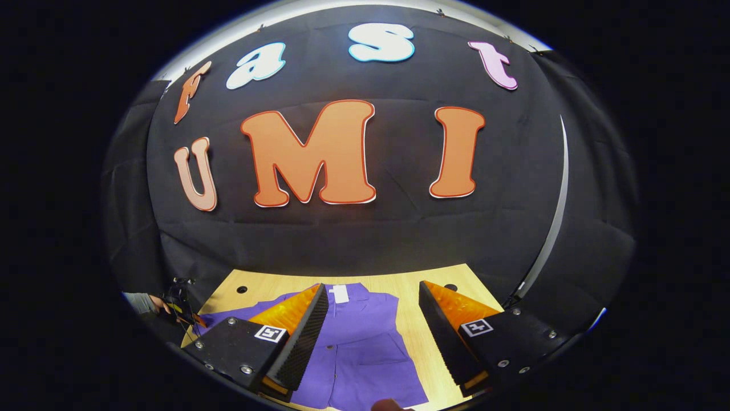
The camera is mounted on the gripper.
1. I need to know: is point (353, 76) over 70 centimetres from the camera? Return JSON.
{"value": false}
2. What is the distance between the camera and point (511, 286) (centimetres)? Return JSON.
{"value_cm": 69.0}
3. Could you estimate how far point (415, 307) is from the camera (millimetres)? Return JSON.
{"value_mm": 510}
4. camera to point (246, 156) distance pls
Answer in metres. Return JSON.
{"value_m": 0.406}
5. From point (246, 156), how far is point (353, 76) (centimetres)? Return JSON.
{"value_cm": 36.3}
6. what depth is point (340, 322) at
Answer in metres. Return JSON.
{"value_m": 0.456}
